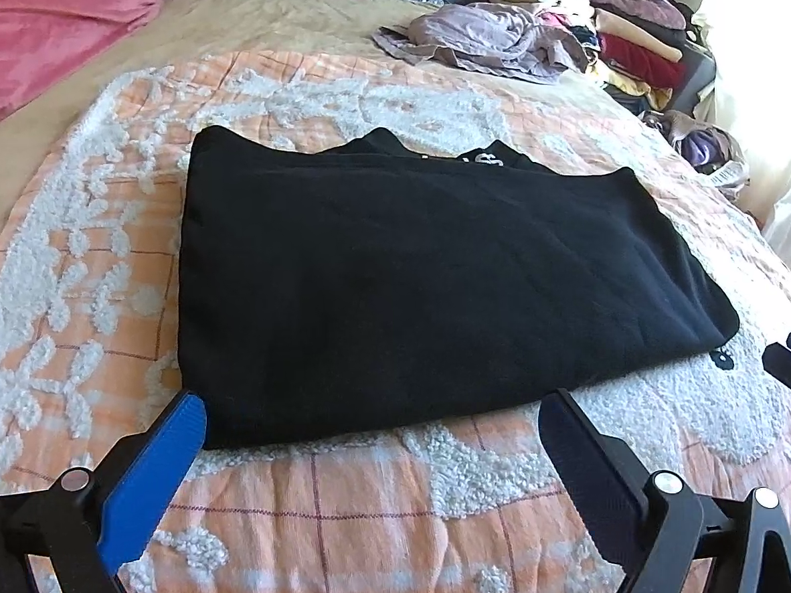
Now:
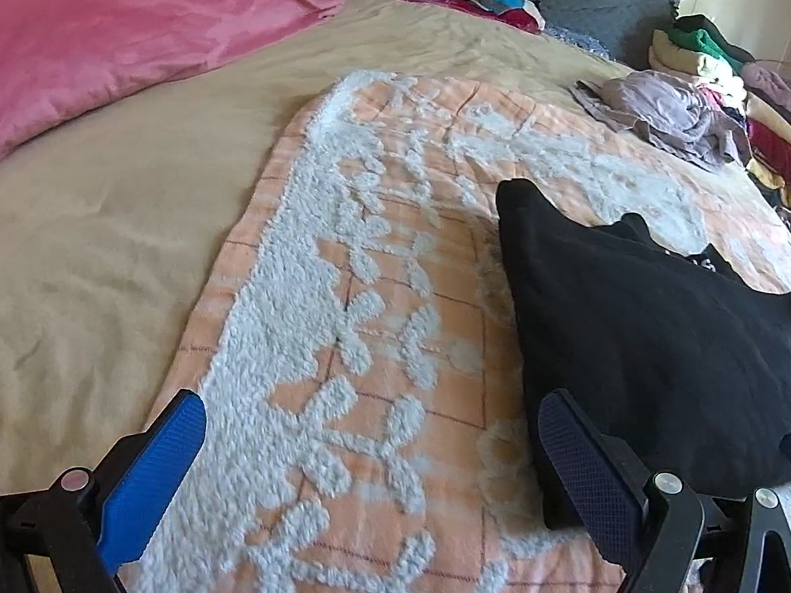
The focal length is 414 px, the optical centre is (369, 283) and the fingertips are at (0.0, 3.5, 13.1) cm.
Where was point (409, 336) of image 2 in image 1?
[100, 292]
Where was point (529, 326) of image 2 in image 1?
[185, 261]
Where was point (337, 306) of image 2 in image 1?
[53, 281]
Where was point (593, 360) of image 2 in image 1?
[253, 277]
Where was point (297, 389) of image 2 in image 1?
[18, 352]
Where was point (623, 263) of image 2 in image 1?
[342, 178]
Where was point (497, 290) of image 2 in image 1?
[178, 234]
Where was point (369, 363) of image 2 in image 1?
[67, 320]
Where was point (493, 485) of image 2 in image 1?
[153, 411]
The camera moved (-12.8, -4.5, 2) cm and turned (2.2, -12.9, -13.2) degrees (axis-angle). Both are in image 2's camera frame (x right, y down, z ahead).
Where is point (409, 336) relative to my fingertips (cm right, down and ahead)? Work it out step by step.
Match in image 1: (100, 292)
Lens distortion: too large to triangulate
Depth by eye ≈ 21.7 cm
Right of the camera = (x − centre x) × depth ÷ focal length = (409 − 369) × 21.7 ÷ 414 = 2.1 cm
Down from the camera = (y − centre y) × depth ÷ focal length = (336 − 283) × 21.7 ÷ 414 = 2.8 cm
From the fingertips = (right, down, depth) − fingertips = (2.1, 2.8, 21.7) − (0.0, 3.5, 13.1) = (2.1, -0.7, 8.6) cm
Between the fingers? no
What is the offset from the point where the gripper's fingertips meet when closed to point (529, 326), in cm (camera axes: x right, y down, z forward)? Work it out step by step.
Match in image 1: (185, 261)
Lens distortion: too large to triangulate
Depth by eye ≈ 20.1 cm
Right of the camera ≈ 8.2 cm
Down from the camera ≈ 2.2 cm
From the fingertips = (right, down, depth) − fingertips = (8.2, 2.2, 20.1) − (0.0, 3.5, 13.1) = (8.2, -1.3, 7.0) cm
Between the fingers? no
